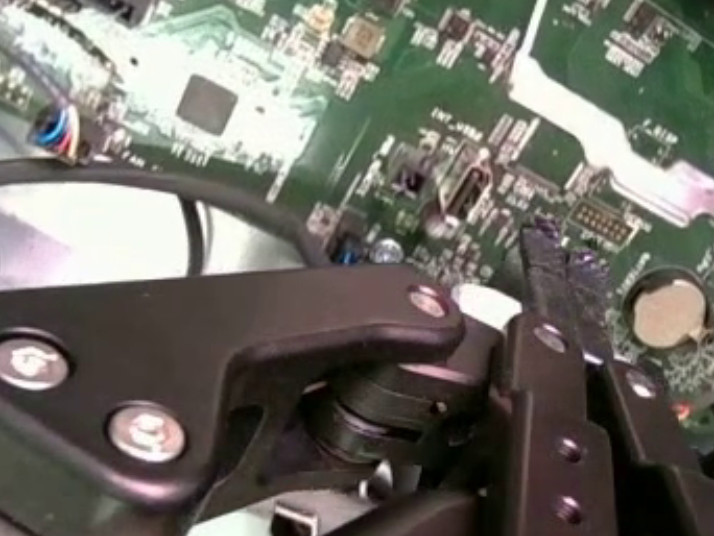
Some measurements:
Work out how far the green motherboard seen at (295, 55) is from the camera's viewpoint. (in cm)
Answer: 18.7
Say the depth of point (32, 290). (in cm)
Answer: 8.5
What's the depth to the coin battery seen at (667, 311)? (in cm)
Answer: 20.5
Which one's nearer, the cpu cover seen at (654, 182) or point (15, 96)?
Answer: cpu cover seen at (654, 182)
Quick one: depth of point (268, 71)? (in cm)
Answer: 18.9
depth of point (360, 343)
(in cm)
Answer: 10.3
